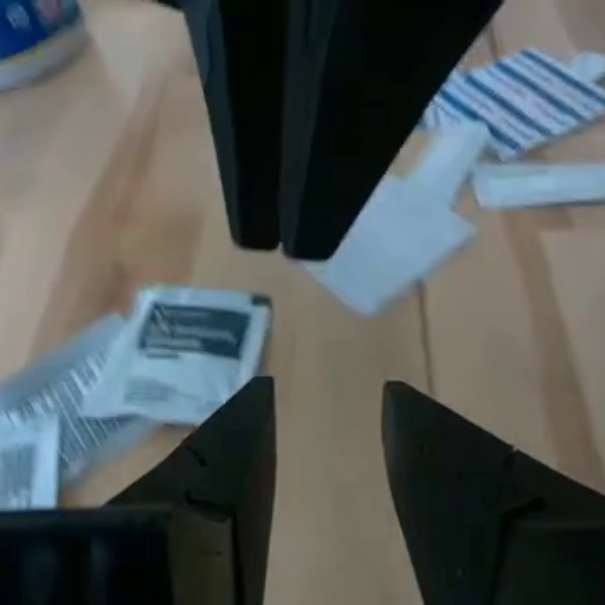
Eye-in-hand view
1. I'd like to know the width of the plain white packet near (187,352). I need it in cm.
About 5.2 cm
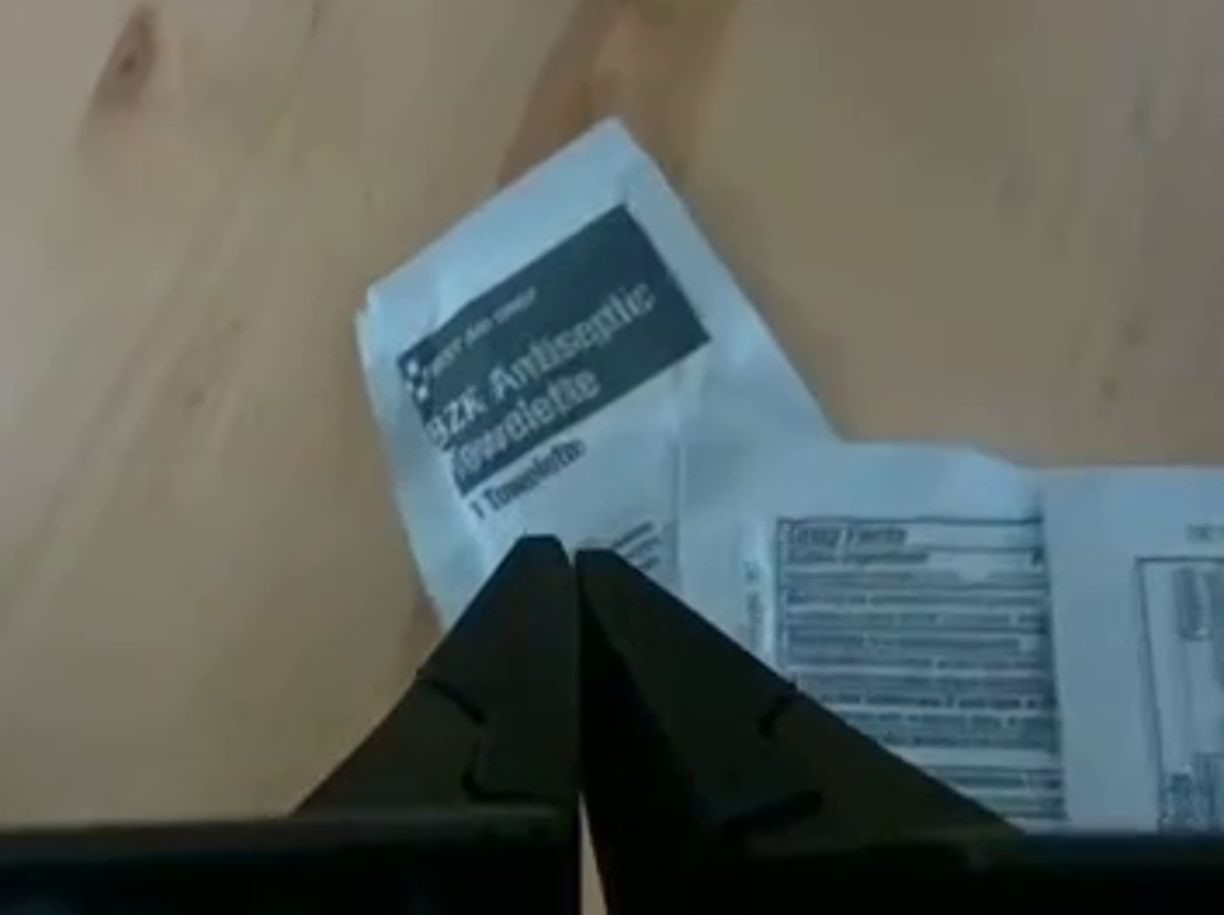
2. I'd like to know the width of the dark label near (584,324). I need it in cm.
About 2.0 cm
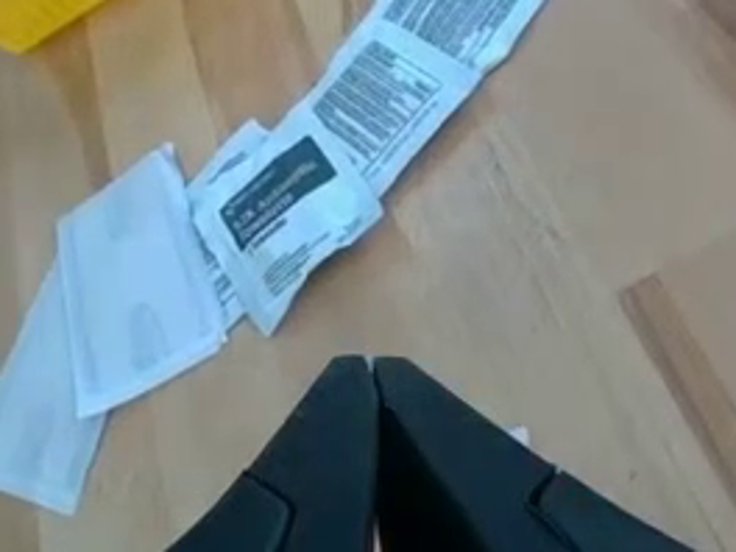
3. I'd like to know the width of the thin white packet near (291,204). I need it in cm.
About 4.8 cm
